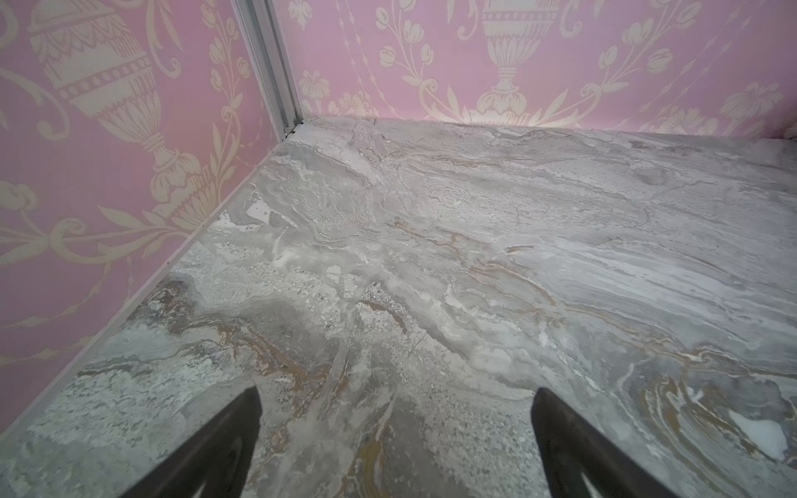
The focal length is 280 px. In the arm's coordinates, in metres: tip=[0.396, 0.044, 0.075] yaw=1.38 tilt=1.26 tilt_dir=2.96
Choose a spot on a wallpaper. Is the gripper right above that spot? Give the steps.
Wallpaper: pixel (137, 130)
Going straight down, the gripper lands at: (396, 452)
Gap right in the picture ≈ -0.235 m
Gap up in the picture ≈ 0.220 m
Picture right, in the arm's axes = (cos(yaw), sin(yaw)) = (cos(1.38), sin(1.38)) = (0.190, 0.982)
Picture up, in the arm's axes = (-sin(yaw), cos(yaw)) = (-0.982, 0.190)
Move = gap right × picture right + gap up × picture up = -0.235 × (0.190, 0.982) + 0.220 × (-0.982, 0.190) = (-0.261, -0.189) m
Target = tip + move = (0.396, 0.044) + (-0.261, -0.189) = (0.135, -0.145) m
Distance to move = √((-0.261)² + (-0.189)²) = 0.322 m
Lined up (within 0.02 m)? 0.322 ≥ 0.02, so no
